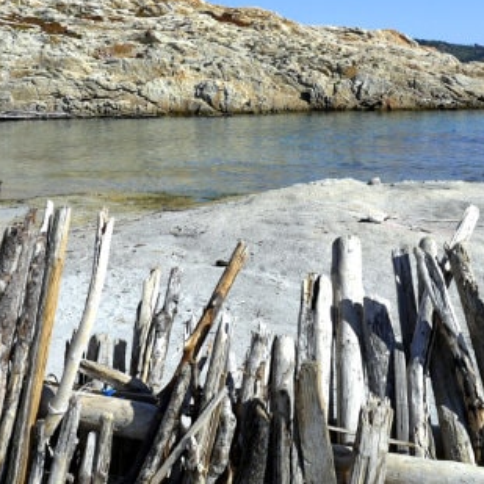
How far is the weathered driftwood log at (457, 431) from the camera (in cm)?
351.4
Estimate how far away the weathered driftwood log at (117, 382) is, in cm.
374.8
